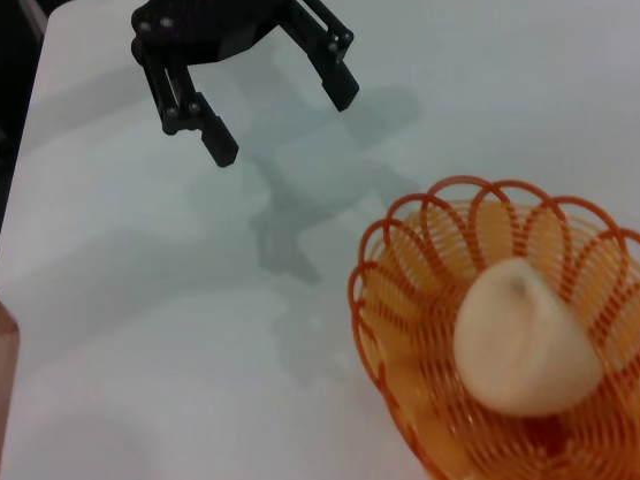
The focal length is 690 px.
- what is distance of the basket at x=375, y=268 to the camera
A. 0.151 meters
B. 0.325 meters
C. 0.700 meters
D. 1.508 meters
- B. 0.325 meters
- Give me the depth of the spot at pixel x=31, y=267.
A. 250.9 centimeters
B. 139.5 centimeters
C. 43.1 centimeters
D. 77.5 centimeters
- C. 43.1 centimeters
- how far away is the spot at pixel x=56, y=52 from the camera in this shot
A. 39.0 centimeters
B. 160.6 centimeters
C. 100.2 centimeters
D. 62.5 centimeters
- D. 62.5 centimeters
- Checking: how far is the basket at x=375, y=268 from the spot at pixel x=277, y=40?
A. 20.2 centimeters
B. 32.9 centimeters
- B. 32.9 centimeters
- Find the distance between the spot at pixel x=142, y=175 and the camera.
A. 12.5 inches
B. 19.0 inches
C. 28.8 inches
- B. 19.0 inches
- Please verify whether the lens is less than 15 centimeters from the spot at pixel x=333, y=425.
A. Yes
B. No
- B. No
